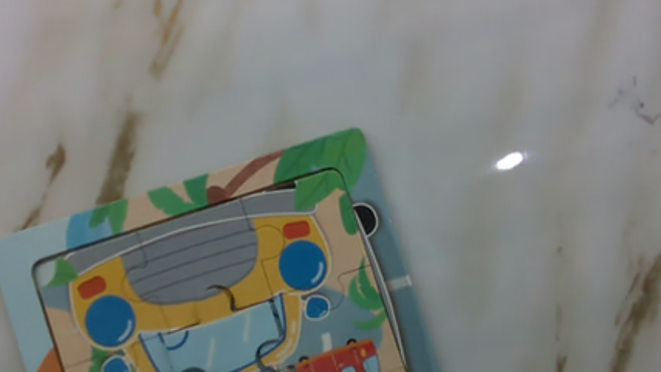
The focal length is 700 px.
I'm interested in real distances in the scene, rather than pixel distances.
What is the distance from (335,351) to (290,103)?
0.096m

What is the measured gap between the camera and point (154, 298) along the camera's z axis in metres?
0.257

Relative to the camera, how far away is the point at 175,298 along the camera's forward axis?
0.257 m

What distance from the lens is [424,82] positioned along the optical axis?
0.908 ft

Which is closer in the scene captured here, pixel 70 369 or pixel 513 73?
pixel 70 369

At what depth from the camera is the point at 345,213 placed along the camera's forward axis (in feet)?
0.876

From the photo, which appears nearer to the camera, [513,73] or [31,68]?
[31,68]

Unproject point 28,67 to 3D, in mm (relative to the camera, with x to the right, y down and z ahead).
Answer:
(-114, -45, 260)

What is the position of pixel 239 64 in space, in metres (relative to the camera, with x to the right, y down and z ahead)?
(-0.035, -0.047, 0.269)

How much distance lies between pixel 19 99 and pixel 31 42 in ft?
0.073

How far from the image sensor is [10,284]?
25.2 cm

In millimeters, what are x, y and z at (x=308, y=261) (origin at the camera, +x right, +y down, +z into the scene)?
(-8, 28, 264)

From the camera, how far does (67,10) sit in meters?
0.263

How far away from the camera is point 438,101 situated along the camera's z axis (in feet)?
0.909

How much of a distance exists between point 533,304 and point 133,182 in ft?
0.531

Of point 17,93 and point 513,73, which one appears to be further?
point 513,73

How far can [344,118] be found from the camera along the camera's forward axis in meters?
0.272

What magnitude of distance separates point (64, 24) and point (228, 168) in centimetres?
8.3

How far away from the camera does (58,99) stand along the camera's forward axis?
261mm

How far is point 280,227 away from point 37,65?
110 millimetres

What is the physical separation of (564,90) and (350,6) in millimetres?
91
